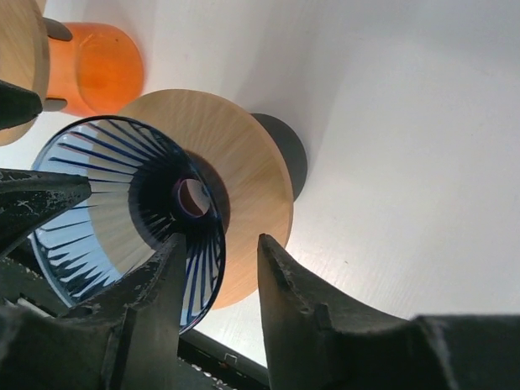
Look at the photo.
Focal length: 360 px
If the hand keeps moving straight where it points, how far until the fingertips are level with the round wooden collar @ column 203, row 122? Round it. 0.06 m from the fingertips.
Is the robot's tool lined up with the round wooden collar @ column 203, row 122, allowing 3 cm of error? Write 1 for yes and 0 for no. 1
